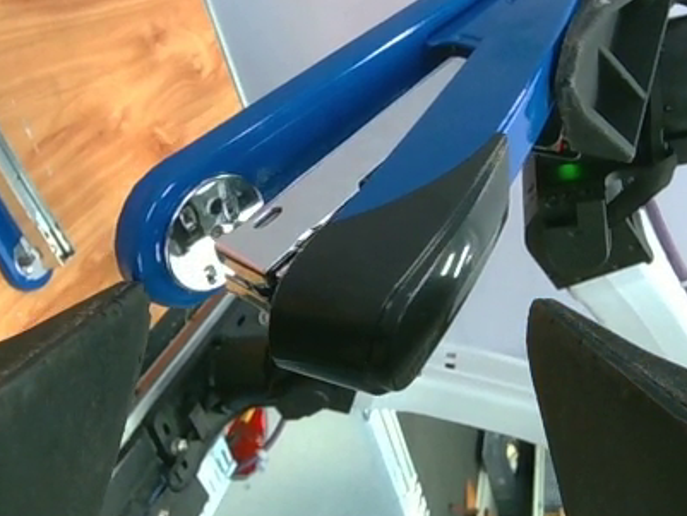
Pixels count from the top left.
How far apart, point to point, are the spot at pixel column 235, row 43 and the spot at pixel column 648, row 172? Use mm. Answer: From the spot at pixel column 235, row 43 to the spot at pixel column 648, row 172 it is 565 mm.
The spot at pixel column 459, row 515 closer than the spot at pixel column 648, row 172? Answer: no
How far back from the lens is the spot at pixel column 199, row 201? Use mm. Answer: The spot at pixel column 199, row 201 appears at a camera distance of 142 mm.
Distance from the spot at pixel column 16, row 508 to the spot at pixel column 199, row 201? Use mm. Answer: Between the spot at pixel column 199, row 201 and the spot at pixel column 16, row 508, the distance is 70 mm.
For the spot at pixel column 88, row 16 and the spot at pixel column 16, row 508, whose distance to the camera is larger? Answer: Between the spot at pixel column 88, row 16 and the spot at pixel column 16, row 508, the greater distance from the camera belongs to the spot at pixel column 88, row 16.
